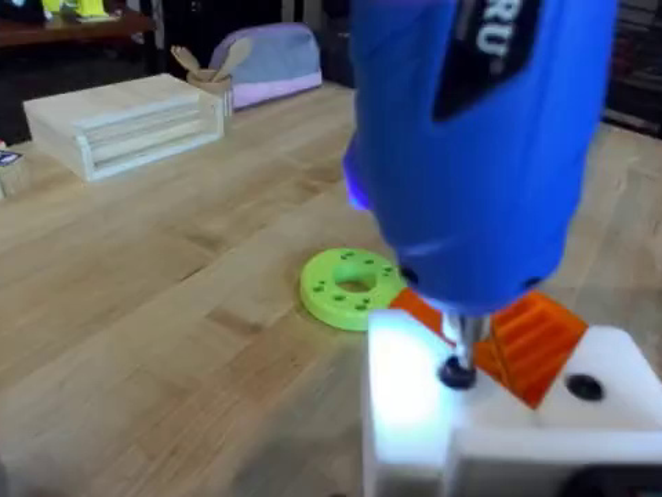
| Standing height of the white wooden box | 2 inches |
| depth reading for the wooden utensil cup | 26 inches |
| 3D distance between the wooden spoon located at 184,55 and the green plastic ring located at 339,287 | 15 inches |
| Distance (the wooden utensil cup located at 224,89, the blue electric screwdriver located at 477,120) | 25 inches |
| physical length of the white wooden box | 8 inches |
